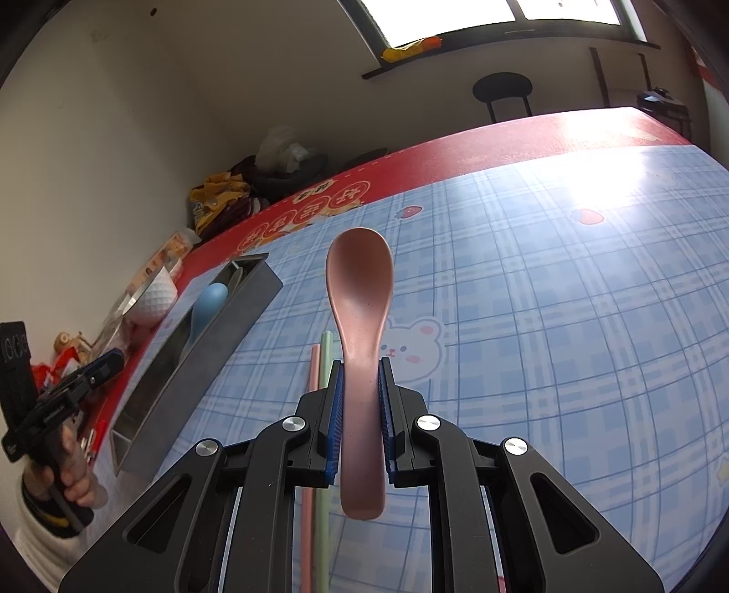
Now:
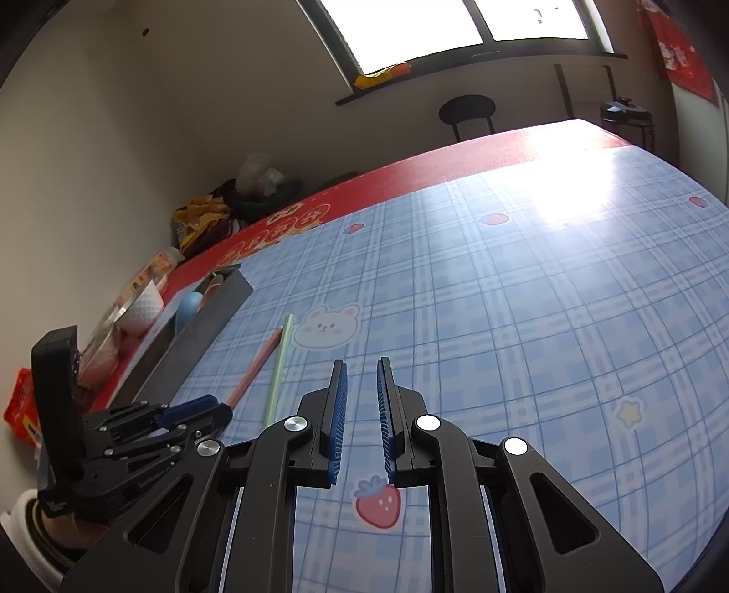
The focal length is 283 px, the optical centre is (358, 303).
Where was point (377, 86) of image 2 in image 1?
[406, 59]
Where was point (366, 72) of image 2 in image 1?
[393, 45]
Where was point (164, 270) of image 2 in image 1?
[178, 254]
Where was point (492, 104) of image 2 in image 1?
[528, 83]
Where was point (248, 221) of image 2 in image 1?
[270, 199]
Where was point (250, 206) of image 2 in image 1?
[273, 183]
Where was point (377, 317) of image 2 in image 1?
[469, 340]
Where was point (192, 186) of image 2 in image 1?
[209, 164]
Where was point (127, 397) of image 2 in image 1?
[136, 411]
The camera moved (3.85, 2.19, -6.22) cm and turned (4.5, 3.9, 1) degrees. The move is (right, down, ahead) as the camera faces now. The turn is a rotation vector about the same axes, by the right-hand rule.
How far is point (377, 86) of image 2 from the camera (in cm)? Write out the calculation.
Match in image 1: (406, 59)
Lens distortion: too large to triangulate
Estimated depth: about 92.4 cm
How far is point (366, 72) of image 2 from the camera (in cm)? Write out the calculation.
Match in image 1: (393, 45)
Lens distortion: too large to triangulate
Estimated depth: about 99.0 cm
